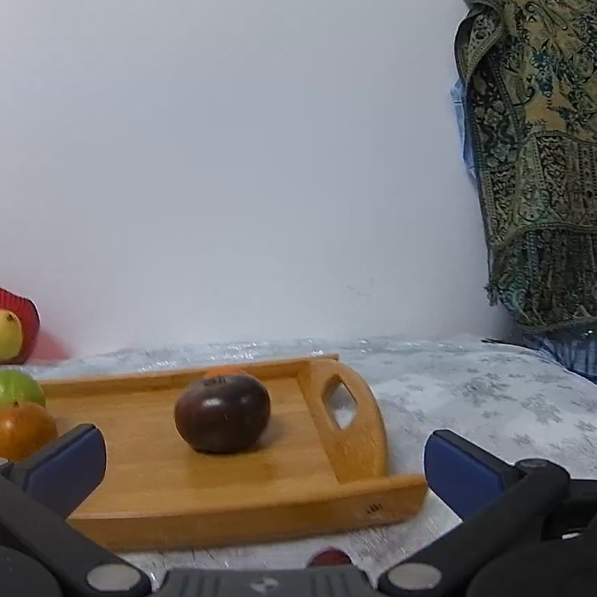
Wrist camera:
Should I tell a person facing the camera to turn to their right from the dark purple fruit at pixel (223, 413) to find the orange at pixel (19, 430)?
yes
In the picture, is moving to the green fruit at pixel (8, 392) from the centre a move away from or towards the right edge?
away from
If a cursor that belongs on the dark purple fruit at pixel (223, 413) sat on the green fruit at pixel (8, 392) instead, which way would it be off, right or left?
left
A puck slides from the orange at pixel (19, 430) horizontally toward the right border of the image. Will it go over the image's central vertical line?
yes
